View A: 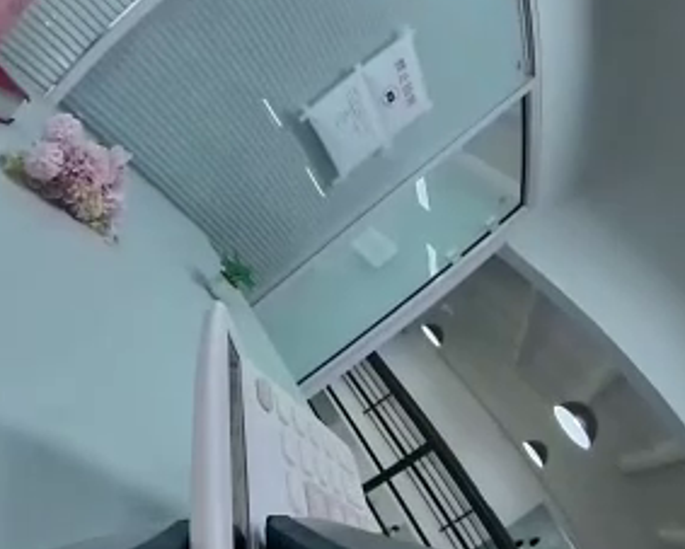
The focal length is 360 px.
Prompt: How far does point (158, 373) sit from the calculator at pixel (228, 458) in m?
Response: 0.26 m

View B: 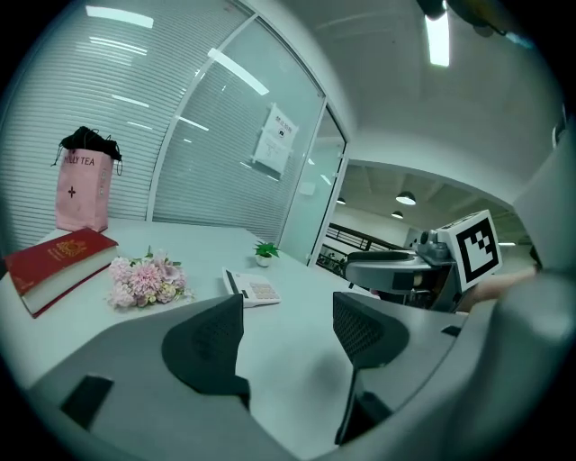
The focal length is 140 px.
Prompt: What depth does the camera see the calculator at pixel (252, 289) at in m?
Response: 0.33 m

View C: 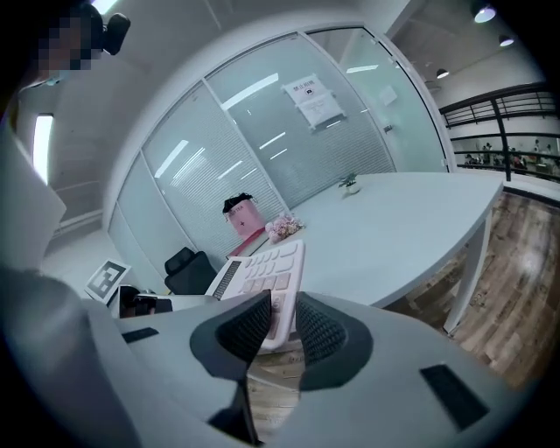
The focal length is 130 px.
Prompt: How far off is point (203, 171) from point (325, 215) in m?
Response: 1.19 m

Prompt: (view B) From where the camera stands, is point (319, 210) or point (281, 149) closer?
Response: point (281, 149)

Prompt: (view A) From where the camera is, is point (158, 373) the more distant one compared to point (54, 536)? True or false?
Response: true

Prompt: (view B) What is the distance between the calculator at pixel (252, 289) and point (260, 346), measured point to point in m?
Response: 0.15 m

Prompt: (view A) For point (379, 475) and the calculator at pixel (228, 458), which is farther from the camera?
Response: point (379, 475)

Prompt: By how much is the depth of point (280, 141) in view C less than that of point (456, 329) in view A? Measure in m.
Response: 4.87 m

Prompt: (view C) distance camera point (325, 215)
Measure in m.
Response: 0.56 m

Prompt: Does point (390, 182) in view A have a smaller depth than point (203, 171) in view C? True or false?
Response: false

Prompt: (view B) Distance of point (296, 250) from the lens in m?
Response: 2.02 m

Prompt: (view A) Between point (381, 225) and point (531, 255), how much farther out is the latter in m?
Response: 0.61 m

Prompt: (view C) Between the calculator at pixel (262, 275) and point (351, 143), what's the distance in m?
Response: 1.29 m

